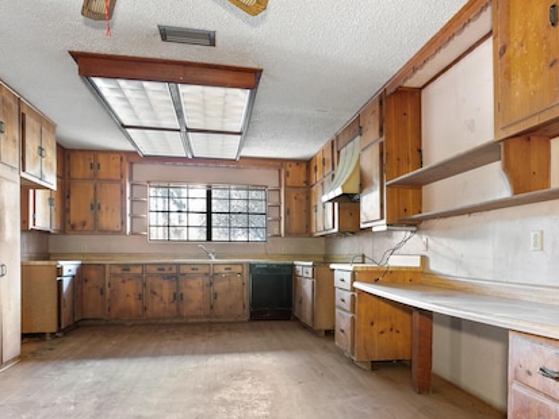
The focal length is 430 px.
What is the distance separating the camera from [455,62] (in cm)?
307

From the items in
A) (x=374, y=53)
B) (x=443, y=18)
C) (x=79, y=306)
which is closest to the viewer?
(x=443, y=18)

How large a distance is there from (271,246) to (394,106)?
140 inches

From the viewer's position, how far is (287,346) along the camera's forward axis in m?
4.44

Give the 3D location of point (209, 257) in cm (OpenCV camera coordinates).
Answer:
(-107, 74, 650)

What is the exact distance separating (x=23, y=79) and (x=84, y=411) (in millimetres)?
2729

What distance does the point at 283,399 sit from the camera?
2.85m

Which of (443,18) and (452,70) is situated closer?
(443,18)

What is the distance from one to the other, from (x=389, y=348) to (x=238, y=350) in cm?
156

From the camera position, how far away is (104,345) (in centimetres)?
456

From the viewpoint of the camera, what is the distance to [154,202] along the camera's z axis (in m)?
6.59

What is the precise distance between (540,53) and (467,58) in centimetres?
110

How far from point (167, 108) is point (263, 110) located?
0.93 metres

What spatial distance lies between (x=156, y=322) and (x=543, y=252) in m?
4.95

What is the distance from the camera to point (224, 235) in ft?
22.0

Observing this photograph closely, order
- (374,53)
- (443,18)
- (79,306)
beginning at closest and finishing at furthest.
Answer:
(443,18) < (374,53) < (79,306)

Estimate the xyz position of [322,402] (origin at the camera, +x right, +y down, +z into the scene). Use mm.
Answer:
(292, 1294, 2778)

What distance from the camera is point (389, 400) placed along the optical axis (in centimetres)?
279

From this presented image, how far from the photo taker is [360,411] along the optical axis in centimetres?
260

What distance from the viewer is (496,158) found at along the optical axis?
2574 millimetres

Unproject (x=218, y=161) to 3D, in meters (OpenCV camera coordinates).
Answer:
(-0.92, -0.72, 6.54)

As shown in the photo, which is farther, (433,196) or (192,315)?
(192,315)

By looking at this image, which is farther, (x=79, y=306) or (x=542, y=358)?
(x=79, y=306)
